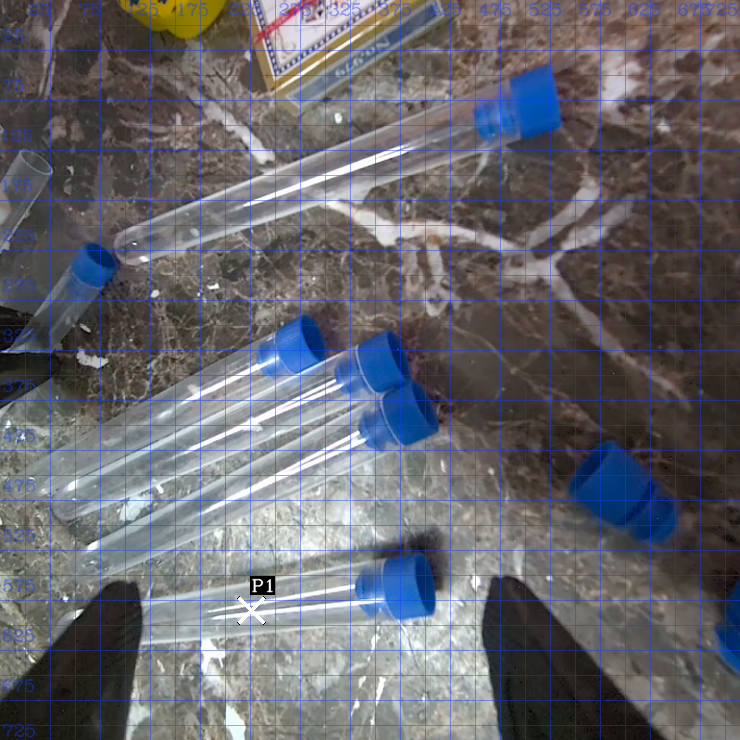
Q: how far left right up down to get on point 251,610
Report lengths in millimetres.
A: left by 19 and down by 76
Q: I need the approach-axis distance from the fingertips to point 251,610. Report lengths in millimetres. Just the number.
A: 53
